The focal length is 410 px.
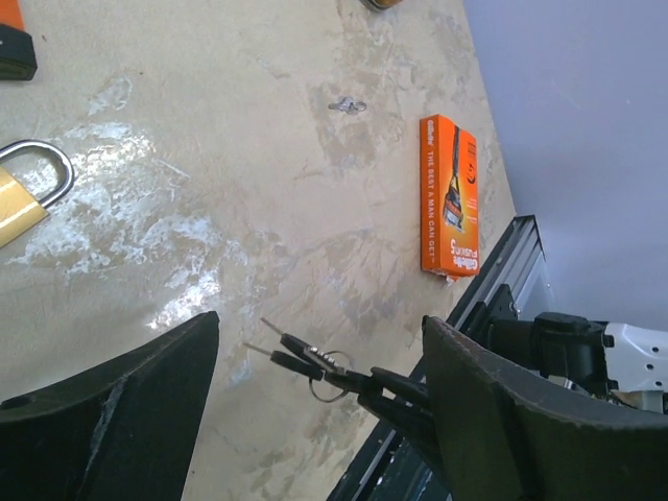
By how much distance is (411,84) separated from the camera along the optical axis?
1.516 ft

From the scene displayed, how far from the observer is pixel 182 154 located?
9.98 inches

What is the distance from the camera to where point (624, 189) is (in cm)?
62.6

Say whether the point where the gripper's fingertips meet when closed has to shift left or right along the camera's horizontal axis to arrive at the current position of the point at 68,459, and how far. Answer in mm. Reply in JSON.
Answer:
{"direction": "left", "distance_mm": 36}

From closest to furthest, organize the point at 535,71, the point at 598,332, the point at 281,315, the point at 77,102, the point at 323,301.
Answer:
the point at 77,102 → the point at 281,315 → the point at 323,301 → the point at 598,332 → the point at 535,71

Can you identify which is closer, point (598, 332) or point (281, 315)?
point (281, 315)

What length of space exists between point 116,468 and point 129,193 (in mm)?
185

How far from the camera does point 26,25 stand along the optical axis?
0.198 meters

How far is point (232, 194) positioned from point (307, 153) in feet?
0.273

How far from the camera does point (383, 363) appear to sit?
39.4 centimetres

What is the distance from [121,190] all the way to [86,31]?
0.282ft

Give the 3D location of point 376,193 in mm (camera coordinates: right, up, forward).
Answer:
(35, 59, 400)

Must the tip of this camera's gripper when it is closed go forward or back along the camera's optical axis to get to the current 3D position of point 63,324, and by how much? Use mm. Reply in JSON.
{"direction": "forward", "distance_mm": 53}

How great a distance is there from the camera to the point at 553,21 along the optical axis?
570 millimetres

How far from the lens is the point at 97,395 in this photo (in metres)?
0.075

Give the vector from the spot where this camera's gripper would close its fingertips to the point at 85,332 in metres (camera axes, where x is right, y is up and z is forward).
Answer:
(-0.124, -0.016, 0.061)

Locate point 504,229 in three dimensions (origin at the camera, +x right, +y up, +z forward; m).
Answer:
(0.261, 0.039, 0.647)

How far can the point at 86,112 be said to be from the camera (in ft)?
0.704

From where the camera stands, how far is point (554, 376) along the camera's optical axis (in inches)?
18.12

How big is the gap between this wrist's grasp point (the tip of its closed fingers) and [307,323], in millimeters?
179

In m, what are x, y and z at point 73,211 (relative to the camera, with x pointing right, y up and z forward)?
(-0.138, 0.022, 0.208)

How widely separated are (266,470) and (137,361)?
0.232m

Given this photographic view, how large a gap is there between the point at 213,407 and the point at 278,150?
0.188 m

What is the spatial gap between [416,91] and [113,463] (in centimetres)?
47.3

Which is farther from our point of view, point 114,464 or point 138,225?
point 138,225

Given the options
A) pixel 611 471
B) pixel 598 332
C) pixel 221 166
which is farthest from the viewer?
pixel 598 332

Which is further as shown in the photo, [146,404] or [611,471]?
[146,404]
